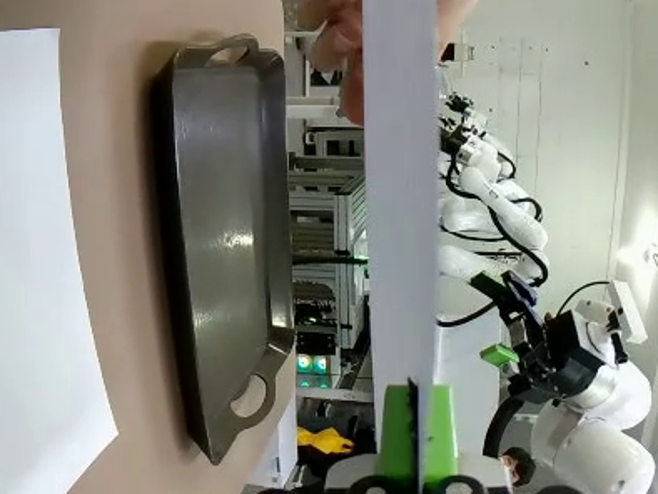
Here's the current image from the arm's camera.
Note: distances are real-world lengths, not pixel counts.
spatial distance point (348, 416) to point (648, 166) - 3.14 m
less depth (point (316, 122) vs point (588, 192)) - point (316, 122)
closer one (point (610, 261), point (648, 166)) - point (648, 166)
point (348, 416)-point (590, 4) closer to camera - point (348, 416)
